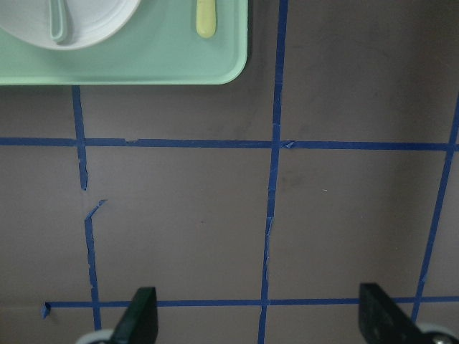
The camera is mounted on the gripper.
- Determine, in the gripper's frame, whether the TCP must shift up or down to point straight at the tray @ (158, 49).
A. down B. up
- B
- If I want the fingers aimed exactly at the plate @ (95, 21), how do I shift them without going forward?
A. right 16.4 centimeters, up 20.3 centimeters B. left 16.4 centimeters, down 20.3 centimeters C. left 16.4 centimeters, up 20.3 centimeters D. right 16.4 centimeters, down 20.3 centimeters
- C
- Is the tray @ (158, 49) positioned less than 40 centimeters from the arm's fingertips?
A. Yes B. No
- A
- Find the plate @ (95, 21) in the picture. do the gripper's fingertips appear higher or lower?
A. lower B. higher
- A
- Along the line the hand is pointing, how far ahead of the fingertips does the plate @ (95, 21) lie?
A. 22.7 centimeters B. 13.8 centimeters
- A
